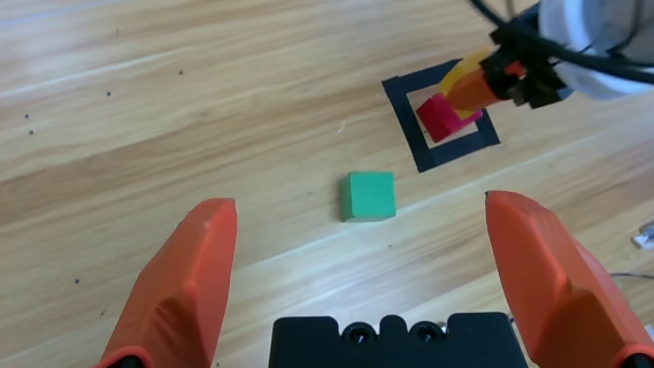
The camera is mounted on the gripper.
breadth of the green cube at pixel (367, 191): 50 millimeters.
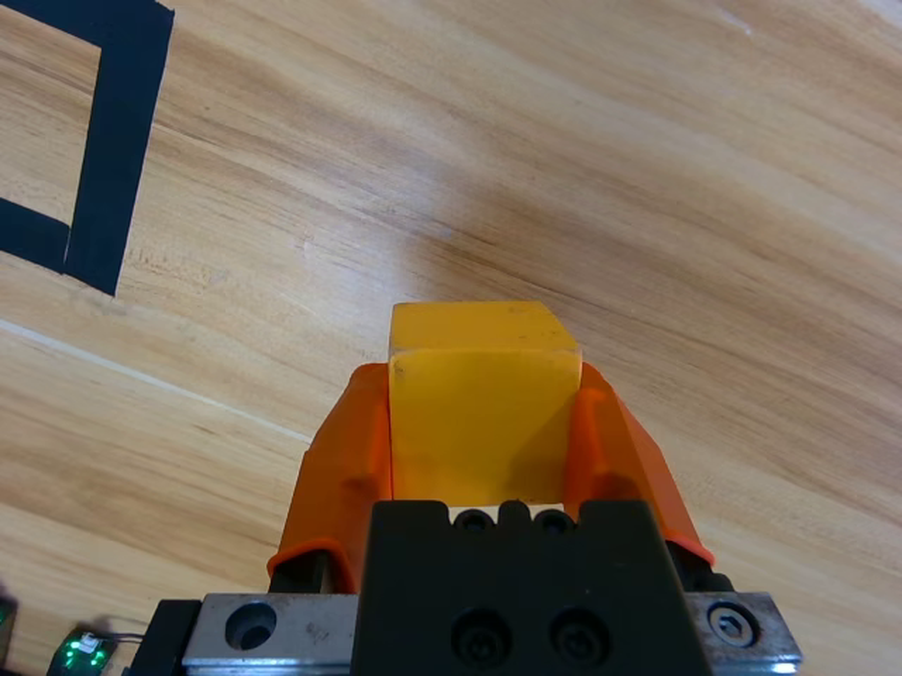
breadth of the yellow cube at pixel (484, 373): 41 millimeters.
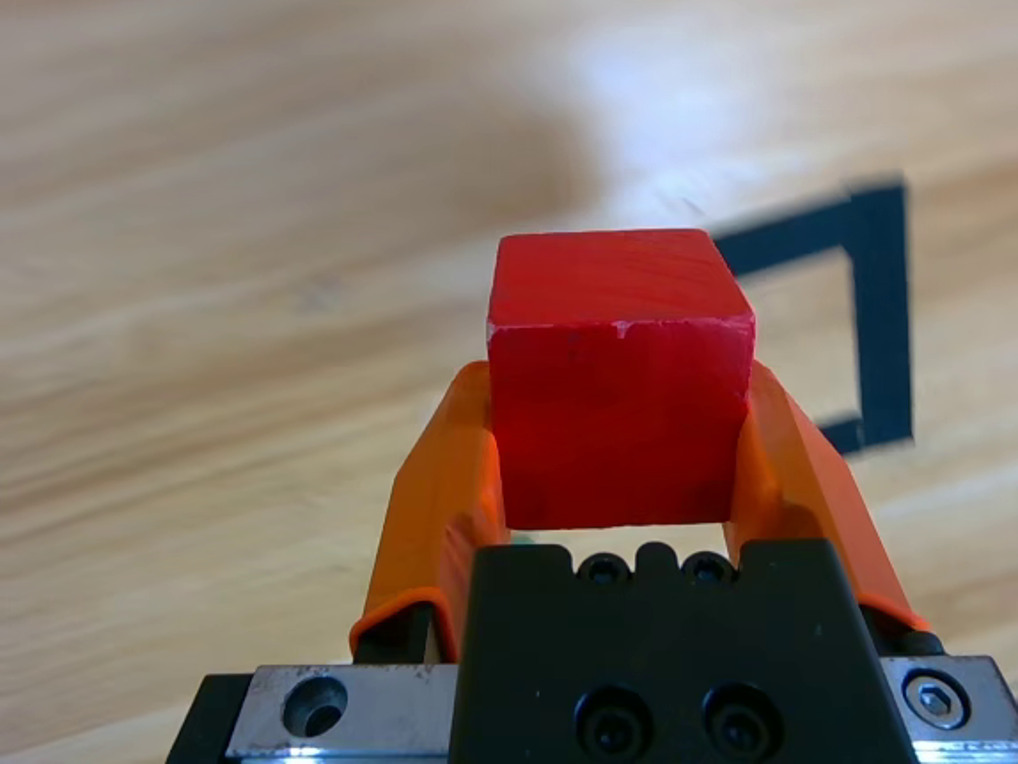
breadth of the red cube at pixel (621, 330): 41 millimeters.
